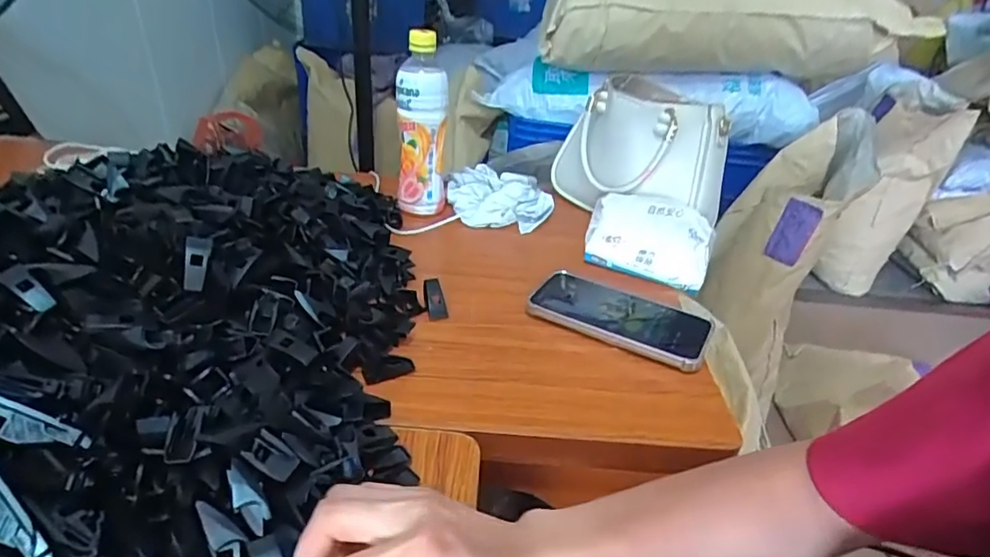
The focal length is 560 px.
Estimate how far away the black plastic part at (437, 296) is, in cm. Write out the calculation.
Edges: (430, 278), (439, 320)
Physical size across the view ≈ 4.2 cm
Size in the image = √((439 − 430)² + (320 − 278)²) = 43 px
Depth = focal length × physical size / size in the image = 560 × 4.2 / 43 = 54.7 cm
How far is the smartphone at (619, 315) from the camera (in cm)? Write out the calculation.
Edges: (535, 289), (704, 349)
Physical size across the view ≈ 17.4 cm
Size in the image = √((704 − 535)² + (349 − 289)²) = 179 px
Depth = focal length × physical size / size in the image = 560 × 17.4 / 179 = 54.4 cm
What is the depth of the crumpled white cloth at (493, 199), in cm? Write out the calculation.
Edges: (445, 192), (554, 206)
Physical size across the view ≈ 14.9 cm
Size in the image = √((554 − 445)² + (206 − 192)²) = 110 px
Depth = focal length × physical size / size in the image = 560 × 14.9 / 110 = 75.9 cm
